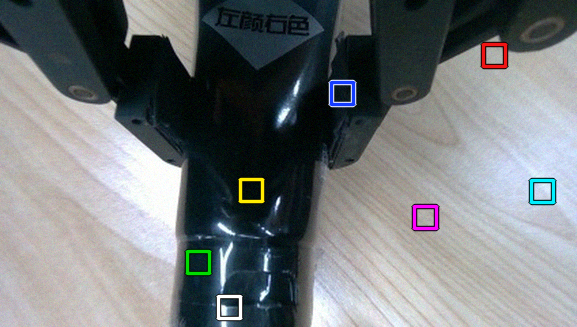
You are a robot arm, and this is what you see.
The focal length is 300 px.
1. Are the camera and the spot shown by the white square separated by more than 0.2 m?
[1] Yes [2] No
[2]
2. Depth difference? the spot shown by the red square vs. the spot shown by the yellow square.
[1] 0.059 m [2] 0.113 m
[1]
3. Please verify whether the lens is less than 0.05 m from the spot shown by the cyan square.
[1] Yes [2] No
[2]
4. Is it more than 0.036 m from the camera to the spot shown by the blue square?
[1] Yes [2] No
[1]
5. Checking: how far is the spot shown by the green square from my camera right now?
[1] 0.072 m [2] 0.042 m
[1]
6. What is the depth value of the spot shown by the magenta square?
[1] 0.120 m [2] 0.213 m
[1]
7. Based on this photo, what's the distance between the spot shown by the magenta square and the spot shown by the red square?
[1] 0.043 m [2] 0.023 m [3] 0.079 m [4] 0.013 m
[3]
